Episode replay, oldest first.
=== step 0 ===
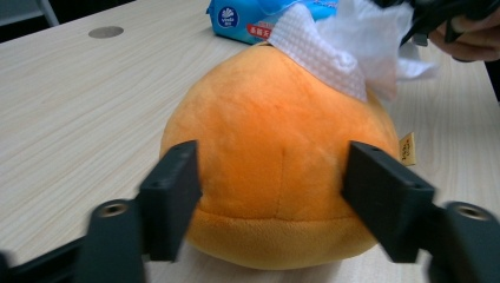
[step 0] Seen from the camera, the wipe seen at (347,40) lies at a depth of ten centimetres.
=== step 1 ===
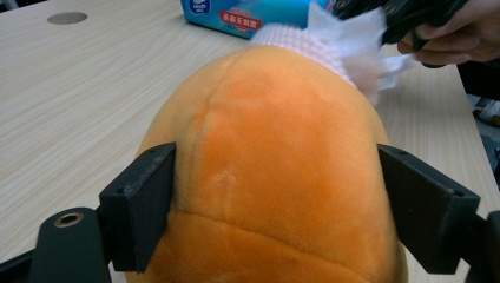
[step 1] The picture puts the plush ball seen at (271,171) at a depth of seven centimetres.
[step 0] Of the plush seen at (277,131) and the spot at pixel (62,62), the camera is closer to the plush seen at (277,131).
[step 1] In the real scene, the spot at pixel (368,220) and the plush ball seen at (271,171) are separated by three centimetres, point to point.
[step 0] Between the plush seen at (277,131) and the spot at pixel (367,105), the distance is four centimetres.
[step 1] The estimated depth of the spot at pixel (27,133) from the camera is twenty centimetres.
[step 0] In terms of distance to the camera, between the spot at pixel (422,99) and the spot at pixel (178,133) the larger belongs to the spot at pixel (422,99).
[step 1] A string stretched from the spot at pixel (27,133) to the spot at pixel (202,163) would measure twenty centimetres.
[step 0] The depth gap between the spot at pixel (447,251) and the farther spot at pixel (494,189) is fourteen centimetres.
